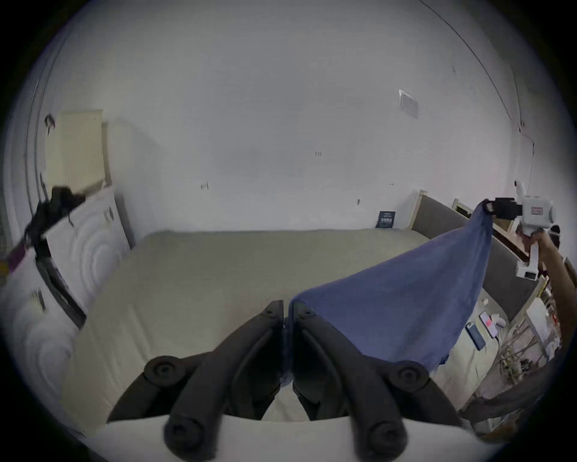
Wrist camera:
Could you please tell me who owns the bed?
The photo can't show that.

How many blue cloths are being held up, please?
Just one.

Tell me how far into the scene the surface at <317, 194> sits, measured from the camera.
about 102.5 centimetres

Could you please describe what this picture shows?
A dim fisheye view shows black gripper fingers holding one end of a blue cloth over a bed, while a person's hand at the right holds another gripper device at the cloth's other end.

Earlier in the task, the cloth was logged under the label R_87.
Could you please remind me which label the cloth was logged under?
The cloth was logged under the label R_87.

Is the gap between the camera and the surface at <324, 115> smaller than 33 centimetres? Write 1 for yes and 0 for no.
0

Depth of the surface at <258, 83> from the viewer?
about 65.2 centimetres

